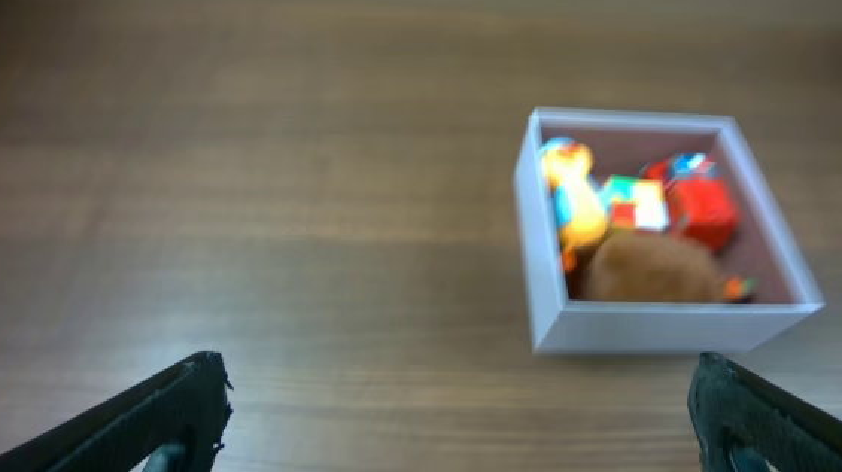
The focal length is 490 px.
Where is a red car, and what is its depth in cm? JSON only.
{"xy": [704, 213], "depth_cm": 41.2}
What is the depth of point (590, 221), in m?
0.399
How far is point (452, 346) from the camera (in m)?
0.398
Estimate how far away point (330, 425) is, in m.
0.357
